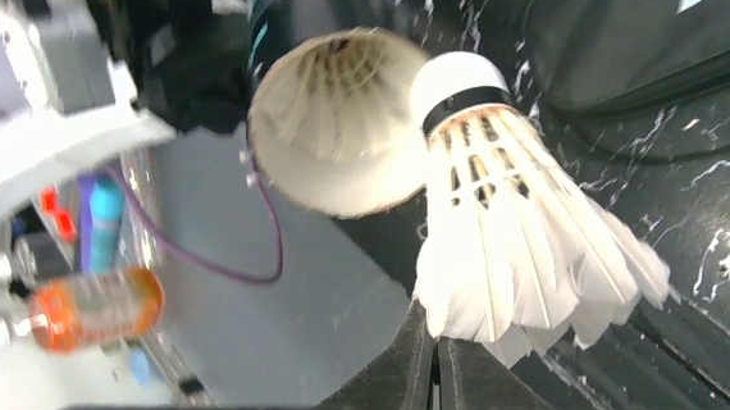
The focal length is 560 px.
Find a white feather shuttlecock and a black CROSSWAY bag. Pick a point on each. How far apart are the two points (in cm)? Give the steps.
White feather shuttlecock: pixel (332, 126), depth ≈ 18.1 cm
Black CROSSWAY bag: pixel (685, 7), depth ≈ 30.7 cm
Gap in the image plane ≈ 19.5 cm
Depth gap = 30.7 − 18.1 = 12.6 cm
Distance = √(gap in the image plane² + depth gap²) = √(19.5² + 12.6²) = 23.2 cm
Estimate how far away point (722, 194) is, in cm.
32.3
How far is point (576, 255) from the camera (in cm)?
11.7
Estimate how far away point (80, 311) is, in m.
0.722
